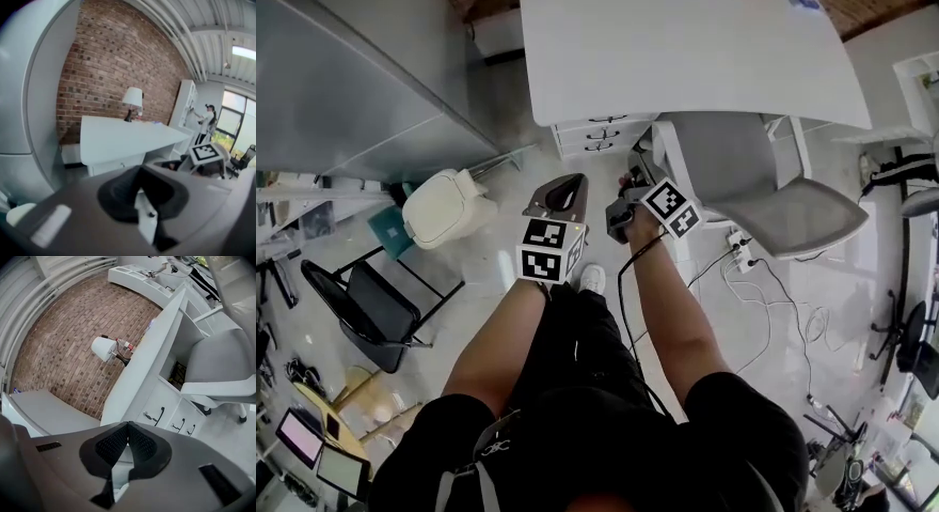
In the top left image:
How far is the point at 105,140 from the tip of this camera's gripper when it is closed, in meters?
0.28

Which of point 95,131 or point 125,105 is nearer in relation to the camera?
point 95,131

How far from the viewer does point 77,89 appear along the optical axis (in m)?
0.66

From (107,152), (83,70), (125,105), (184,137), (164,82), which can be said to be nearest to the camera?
(107,152)

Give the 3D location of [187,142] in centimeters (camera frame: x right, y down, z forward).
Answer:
(128.0, 33.0, 132.4)

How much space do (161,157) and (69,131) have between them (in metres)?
1.14

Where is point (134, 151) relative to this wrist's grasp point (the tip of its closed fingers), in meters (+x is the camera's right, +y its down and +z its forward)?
(0.001, 0.051, 0.214)

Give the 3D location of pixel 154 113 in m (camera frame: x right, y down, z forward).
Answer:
(0.503, -0.274, 1.351)

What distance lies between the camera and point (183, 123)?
197.6 centimetres

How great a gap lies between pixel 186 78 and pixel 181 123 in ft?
4.36

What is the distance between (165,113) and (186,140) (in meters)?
0.75

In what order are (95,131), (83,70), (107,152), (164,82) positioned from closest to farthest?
(107,152) → (95,131) → (83,70) → (164,82)

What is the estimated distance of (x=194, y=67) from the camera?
4.153ft

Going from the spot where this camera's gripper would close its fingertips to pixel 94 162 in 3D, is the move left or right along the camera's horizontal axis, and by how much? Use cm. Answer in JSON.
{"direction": "left", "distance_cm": 13.1}

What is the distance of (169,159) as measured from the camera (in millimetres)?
789

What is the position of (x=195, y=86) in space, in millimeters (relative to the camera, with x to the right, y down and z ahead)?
(2403, -1557, 1864)

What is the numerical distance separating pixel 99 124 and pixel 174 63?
1848 millimetres

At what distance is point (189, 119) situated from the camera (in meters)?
2.05

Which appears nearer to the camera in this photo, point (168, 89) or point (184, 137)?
point (184, 137)

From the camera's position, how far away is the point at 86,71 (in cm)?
62.5

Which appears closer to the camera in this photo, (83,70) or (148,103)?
(83,70)

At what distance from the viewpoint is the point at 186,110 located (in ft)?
4.80

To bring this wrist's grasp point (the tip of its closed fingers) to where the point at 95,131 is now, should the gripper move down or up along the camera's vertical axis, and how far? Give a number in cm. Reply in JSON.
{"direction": "up", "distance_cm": 3.5}

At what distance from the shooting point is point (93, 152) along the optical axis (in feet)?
0.84

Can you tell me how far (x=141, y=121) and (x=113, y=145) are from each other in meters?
0.74

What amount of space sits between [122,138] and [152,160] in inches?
29.05

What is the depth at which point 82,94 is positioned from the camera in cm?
70.3
